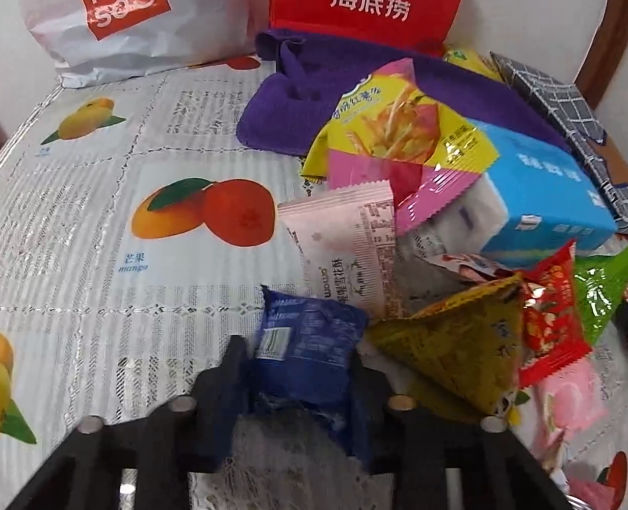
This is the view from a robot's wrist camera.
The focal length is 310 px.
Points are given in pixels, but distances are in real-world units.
Please estimate how far pixel (x=159, y=186) lies from pixel (x=332, y=401).
Approx. 6.1 inches.

please estimate depth for pixel (x=428, y=138)
Approx. 5.5 inches.

Could you estimate how far pixel (x=380, y=379) is from the camera?
Approx. 3.7 inches.

Range to pixel (x=332, y=401)?
Approx. 3.7 inches.

Estimate the camera's range to pixel (x=79, y=34).
Approx. 7.7 inches.

Give me the range from the camera to pixel (x=148, y=354).
Approx. 4.6 inches.

